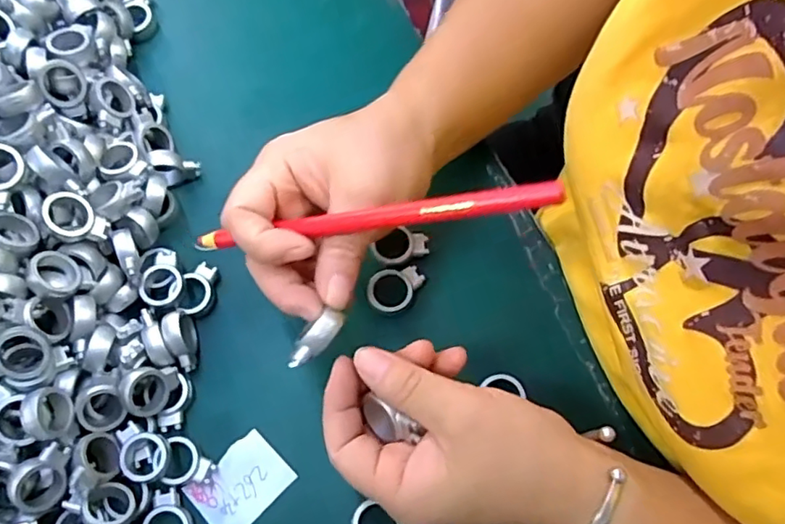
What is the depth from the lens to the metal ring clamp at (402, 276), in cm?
33.5
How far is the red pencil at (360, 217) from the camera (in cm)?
24.9
